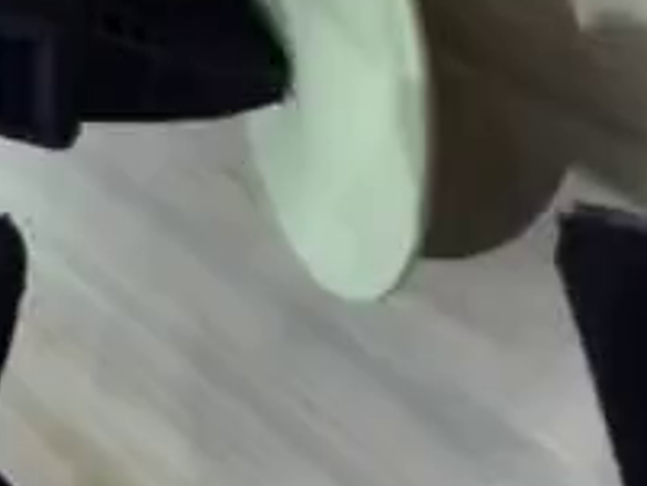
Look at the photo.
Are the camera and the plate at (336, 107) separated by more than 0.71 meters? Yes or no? No.
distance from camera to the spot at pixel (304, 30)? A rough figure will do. 30 centimeters.
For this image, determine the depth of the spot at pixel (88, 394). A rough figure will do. 48 centimeters.
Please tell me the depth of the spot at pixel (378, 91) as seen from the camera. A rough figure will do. 27 centimeters.
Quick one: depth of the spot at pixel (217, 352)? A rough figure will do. 41 centimeters.
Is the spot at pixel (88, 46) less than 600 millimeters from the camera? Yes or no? Yes.
